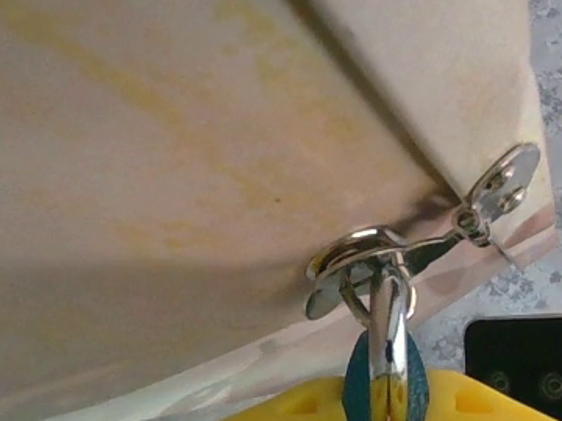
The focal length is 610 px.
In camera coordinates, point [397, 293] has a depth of 8.1 cm.
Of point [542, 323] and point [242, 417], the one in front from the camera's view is point [242, 417].
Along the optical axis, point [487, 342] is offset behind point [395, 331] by 11.2 cm.
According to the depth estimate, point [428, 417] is 7.5 cm from the camera.
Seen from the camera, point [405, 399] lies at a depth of 7.4 cm.
